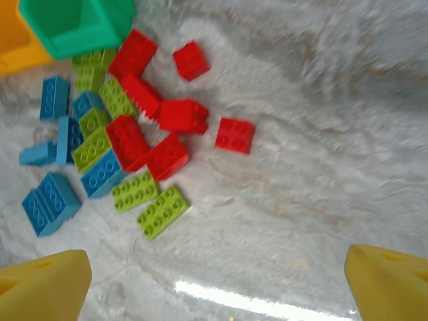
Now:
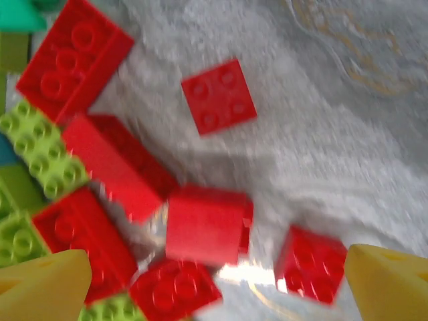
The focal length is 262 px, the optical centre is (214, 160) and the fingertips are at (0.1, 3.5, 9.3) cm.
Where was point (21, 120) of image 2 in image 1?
[107, 88]
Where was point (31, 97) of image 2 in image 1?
[113, 73]
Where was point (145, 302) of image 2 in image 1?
[151, 166]
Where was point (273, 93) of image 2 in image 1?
[217, 57]
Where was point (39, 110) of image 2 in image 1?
[115, 80]
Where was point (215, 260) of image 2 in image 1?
[181, 128]
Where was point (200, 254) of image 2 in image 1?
[175, 126]
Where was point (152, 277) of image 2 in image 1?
[155, 152]
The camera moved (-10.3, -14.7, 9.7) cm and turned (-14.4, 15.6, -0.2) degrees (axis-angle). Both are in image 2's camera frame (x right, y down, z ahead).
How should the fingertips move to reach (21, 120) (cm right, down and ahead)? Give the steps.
Match in image 1: (107, 88)
Lens distortion: small
With the camera's turn undone = (107, 88) rotated by (14.4, -15.6, 0.2) degrees = (-11, -13)
Disparity in y = -13 - 120 = -133 px
Pixels from centre = -13 - 160 = -173 px
Depth = (focal length × move down - pixels from centre × move ahead) / disparity = (262 × (-14.7) - (-173) × 9.7) / (-133) = (-3851.4 - (-1678.1)) / (-133) = -2173.3 / (-133) = 16.3 cm
Right of the camera ≈ -12.2 cm
Down from the camera ≈ -2.5 cm
Offset = (right, down, depth) - fingertips = (-12.2, -2.5, 16.3) - (0.1, 3.5, 9.3) = (-12.3, -6.0, 7.0) cm
If I closed now, would that point be between the fingertips? no
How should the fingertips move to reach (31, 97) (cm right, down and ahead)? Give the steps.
Match in image 1: (113, 73)
Lens distortion: small
With the camera's turn undone = (113, 73) rotated by (14.4, -15.6, 0.2) degrees = (-5, -35)
Disparity in y = -35 - 97 = -132 px
Pixels from centre = -35 - 160 = -195 px
Depth = (focal length × move down - pixels from centre × move ahead) / disparity = (262 × (-14.7) - (-195) × 9.7) / (-132) = (-3851.4 - (-1891.5)) / (-132) = -1959.9 / (-132) = 14.8 cm
Right of the camera ≈ -10.5 cm
Down from the camera ≈ -3.6 cm
Offset = (right, down, depth) - fingertips = (-10.5, -3.6, 14.8) - (0.1, 3.5, 9.3) = (-10.6, -7.1, 5.5) cm
If I closed now, would that point be between the fingertips? no
